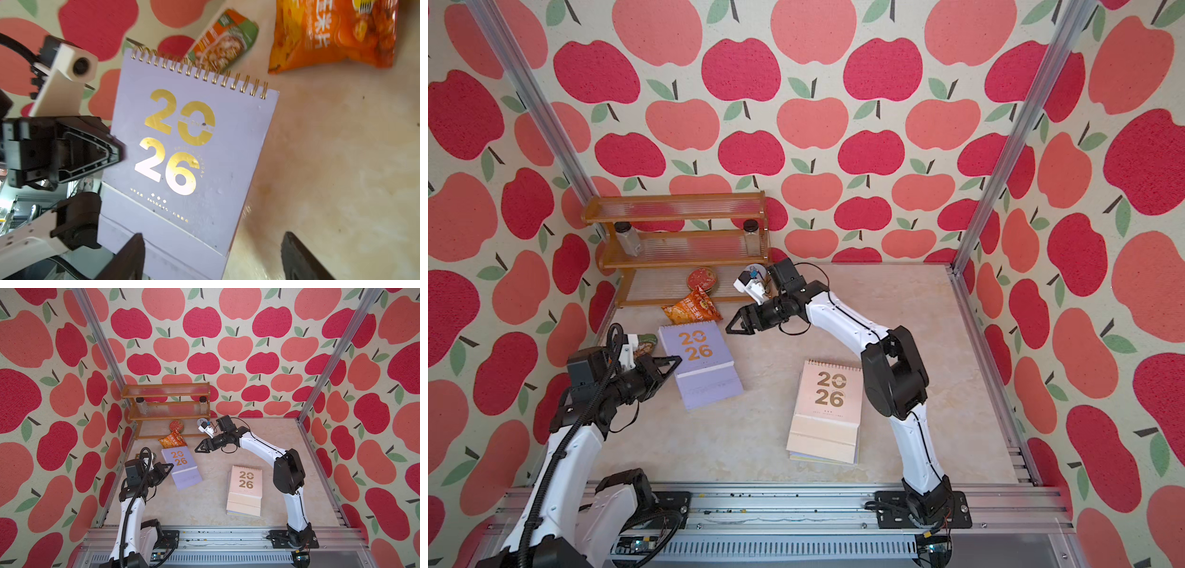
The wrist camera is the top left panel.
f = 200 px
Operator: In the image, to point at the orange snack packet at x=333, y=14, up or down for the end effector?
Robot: Up, toward the orange snack packet at x=333, y=14.
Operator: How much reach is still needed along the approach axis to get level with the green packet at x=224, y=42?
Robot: Around 13.7 inches forward.
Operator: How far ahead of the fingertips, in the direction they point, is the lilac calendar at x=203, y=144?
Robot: I'd say 2.9 inches.
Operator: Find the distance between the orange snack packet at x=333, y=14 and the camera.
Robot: About 8.3 inches.
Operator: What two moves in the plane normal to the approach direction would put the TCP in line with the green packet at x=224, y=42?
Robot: 0.9 inches right and 2.5 inches up in the gripper frame.
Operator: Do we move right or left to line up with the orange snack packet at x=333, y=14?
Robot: Looks like right.
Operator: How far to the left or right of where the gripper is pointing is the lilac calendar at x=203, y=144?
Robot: Around 0.3 inches left.
